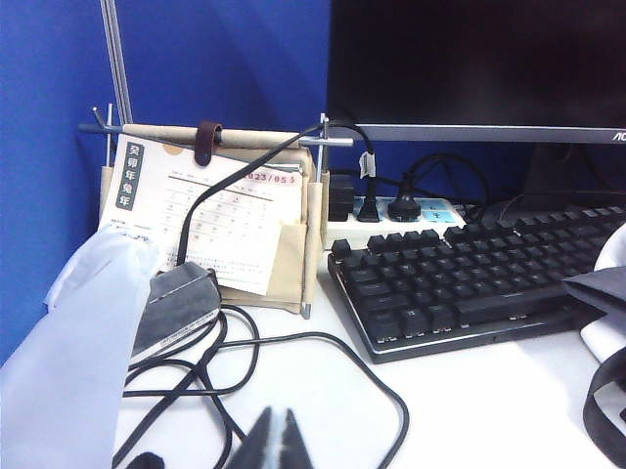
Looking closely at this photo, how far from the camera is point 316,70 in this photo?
0.519 metres

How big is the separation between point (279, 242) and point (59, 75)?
0.702ft

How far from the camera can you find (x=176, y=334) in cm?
35.6

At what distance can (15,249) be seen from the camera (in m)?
0.284

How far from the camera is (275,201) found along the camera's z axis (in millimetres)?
390

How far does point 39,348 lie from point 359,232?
0.318 meters

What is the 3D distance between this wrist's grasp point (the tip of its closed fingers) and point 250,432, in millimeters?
217

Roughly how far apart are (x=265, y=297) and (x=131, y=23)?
0.326 meters

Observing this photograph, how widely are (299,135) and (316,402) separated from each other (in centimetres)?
21.0

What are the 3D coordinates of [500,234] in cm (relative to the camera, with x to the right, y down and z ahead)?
(18.6, -0.1, 46.2)

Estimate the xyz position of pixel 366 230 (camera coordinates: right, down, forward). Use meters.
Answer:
(0.051, -0.006, 0.498)

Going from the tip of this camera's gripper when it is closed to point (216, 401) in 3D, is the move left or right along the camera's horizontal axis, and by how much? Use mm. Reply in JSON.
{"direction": "left", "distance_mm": 61}

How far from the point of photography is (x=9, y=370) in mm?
261

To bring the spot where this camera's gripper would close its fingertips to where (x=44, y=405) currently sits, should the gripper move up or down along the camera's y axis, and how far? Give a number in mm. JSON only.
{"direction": "down", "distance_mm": 59}

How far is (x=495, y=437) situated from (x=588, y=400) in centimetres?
7.6

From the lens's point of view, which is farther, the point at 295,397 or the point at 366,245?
the point at 366,245

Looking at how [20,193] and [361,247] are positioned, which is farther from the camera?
[361,247]

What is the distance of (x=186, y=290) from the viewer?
13.78 inches

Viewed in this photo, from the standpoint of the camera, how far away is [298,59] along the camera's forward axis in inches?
20.11

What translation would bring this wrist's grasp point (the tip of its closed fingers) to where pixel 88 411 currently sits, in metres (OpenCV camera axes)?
(-0.123, 0.062, 0.159)

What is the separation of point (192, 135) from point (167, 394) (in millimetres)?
214

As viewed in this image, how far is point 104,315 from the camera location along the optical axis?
0.292 metres

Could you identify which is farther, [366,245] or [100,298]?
[366,245]

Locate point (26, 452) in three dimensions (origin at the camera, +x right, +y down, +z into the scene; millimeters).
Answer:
(-157, 116, 236)

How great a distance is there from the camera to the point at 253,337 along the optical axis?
0.372 meters
